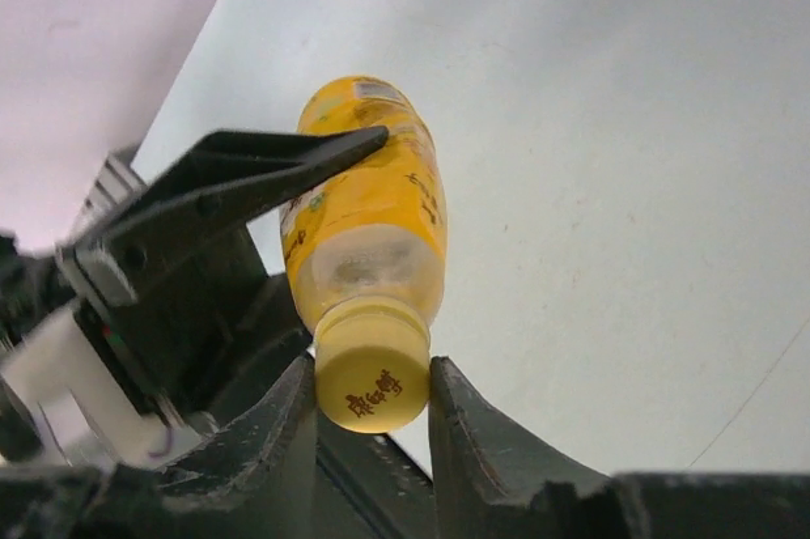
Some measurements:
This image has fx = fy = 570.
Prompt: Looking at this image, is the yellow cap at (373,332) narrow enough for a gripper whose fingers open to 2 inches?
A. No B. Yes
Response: B

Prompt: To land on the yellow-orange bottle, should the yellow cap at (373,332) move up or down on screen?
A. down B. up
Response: B

